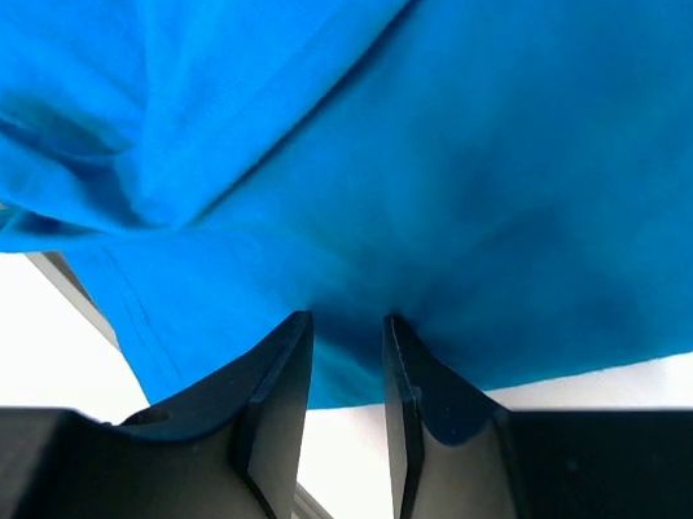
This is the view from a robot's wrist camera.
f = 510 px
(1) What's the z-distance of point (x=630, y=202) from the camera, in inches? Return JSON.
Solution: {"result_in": 4.2}
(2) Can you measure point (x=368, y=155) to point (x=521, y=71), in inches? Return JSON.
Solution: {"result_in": 1.6}
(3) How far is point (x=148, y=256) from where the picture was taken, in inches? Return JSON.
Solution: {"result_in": 7.3}
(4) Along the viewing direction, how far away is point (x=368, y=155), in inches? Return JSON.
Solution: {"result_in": 5.1}
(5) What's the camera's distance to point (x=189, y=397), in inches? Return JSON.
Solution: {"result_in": 3.4}
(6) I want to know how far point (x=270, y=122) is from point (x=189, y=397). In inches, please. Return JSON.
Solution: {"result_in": 3.0}
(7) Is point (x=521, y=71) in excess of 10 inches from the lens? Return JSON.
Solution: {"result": false}
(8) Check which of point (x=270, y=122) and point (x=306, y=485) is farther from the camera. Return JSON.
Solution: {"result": "point (x=306, y=485)"}
